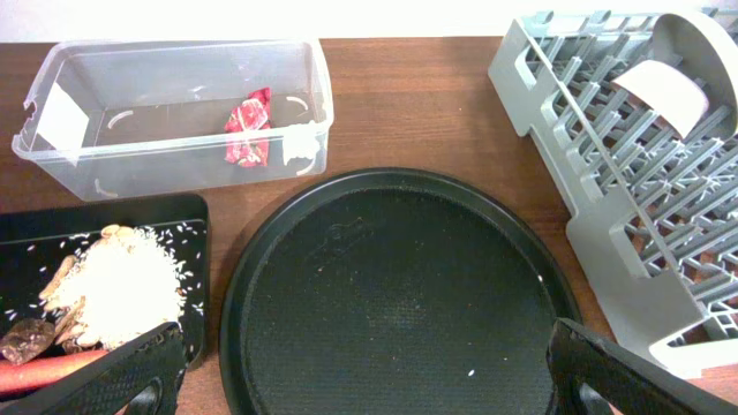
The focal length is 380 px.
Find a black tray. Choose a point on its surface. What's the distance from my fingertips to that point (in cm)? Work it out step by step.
Where the fingertips would meet: at (366, 340), depth ≈ 9.5 cm
Black tray: at (398, 297), depth ≈ 39.8 cm
Ahead = object depth - fingertip depth = 39.8 - 9.5 = 30.3 cm
Right of the fingertips ≈ 3.1 cm
Down from the fingertips ≈ 6.1 cm
Distance = sqrt(ahead^2 + right^2 + down^2) = sqrt(30.3^2 + 3.1^2 + 6.1^2) = 31.1 cm
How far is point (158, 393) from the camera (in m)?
0.084
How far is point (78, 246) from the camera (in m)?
0.404
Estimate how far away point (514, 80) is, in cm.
54.5
